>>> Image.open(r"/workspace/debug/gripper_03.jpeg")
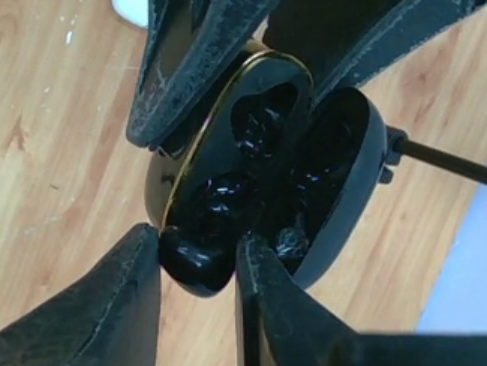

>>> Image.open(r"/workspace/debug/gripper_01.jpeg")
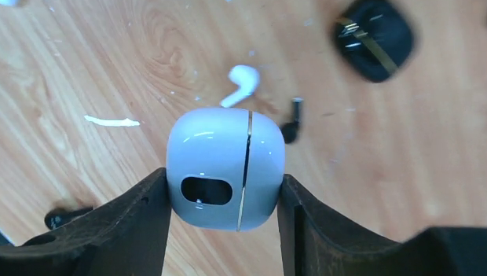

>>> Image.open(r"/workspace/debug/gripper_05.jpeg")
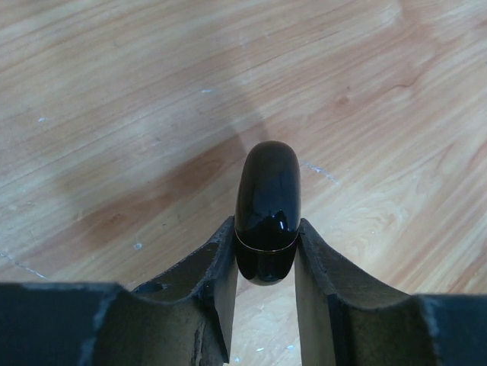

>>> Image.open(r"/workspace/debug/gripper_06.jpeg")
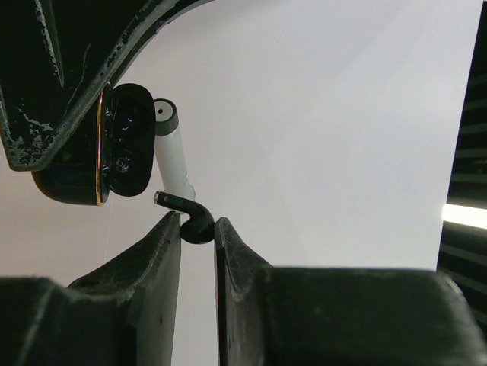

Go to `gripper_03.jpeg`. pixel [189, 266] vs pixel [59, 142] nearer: pixel [189, 266]
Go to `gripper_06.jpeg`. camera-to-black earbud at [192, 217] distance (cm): 14.0
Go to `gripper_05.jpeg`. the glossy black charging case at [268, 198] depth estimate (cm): 11.0
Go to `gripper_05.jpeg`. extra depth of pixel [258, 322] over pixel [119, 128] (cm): 4.3
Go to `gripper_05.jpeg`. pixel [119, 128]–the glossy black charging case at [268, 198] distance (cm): 7.0
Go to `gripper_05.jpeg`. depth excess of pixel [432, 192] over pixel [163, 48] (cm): 9.6
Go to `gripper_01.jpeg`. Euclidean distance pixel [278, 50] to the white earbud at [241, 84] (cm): 3.4
